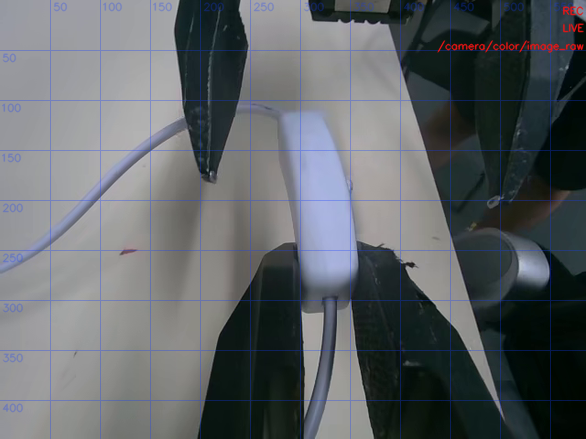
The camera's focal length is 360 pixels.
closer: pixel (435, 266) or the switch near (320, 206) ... the switch near (320, 206)
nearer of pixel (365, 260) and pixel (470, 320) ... pixel (365, 260)
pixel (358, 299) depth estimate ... 0.08 m
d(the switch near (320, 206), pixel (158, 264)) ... 0.11 m
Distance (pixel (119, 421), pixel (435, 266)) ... 0.16 m
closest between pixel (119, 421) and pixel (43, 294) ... pixel (119, 421)
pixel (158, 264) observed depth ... 0.17 m
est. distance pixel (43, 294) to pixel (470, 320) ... 0.19 m
